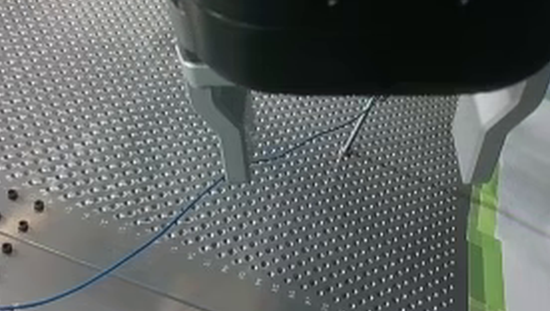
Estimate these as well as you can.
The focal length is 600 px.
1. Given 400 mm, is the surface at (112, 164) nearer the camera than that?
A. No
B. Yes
A
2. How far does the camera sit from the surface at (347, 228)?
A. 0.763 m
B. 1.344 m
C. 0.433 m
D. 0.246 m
A
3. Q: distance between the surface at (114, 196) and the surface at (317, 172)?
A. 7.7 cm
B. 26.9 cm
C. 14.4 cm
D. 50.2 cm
B
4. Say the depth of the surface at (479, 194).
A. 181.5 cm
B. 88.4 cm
B
